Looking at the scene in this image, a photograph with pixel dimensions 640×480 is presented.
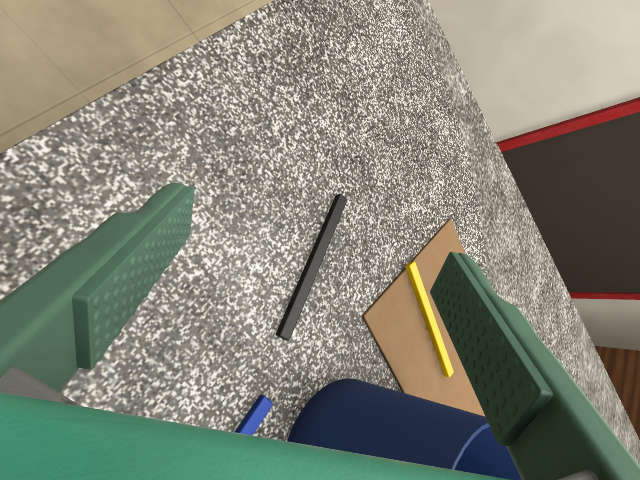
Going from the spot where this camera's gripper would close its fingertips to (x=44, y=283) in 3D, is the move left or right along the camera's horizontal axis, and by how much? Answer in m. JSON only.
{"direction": "left", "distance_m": 0.057}

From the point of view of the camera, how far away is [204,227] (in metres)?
0.326

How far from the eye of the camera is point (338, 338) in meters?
0.411

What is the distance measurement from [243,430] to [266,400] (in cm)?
3.1

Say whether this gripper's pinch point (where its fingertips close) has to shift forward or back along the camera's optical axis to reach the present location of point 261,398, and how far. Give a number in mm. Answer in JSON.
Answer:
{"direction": "forward", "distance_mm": 189}

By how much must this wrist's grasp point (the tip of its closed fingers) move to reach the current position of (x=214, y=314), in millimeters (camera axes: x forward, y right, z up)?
(177, -97, -66)

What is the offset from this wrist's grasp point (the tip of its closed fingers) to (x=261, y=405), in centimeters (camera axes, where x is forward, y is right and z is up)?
(18.6, -5.5, -15.3)

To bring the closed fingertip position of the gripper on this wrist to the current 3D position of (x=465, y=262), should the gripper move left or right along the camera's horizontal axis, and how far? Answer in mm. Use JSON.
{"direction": "right", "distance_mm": 57}

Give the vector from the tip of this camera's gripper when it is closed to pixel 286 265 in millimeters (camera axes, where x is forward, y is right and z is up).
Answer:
(231, -36, -25)

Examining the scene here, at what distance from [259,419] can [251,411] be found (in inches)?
0.41

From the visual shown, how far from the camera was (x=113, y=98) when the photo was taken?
0.290 metres

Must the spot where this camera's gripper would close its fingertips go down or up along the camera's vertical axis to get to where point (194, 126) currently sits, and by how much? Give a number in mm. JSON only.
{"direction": "up", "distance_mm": 107}

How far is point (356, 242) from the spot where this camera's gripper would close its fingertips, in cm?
30.2

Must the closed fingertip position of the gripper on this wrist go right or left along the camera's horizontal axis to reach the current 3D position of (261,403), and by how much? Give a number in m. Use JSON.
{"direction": "left", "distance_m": 0.055}

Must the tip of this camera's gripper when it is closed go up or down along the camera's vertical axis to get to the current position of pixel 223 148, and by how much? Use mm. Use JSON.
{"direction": "up", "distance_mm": 91}

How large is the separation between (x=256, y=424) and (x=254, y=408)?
14mm

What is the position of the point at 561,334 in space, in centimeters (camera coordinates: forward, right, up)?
(82.8, 56.4, -22.1)

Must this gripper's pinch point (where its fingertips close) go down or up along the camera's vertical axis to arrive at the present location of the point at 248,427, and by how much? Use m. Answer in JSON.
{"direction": "down", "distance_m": 0.169}

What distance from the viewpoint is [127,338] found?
0.279 meters

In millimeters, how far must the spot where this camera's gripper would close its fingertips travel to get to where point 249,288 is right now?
218
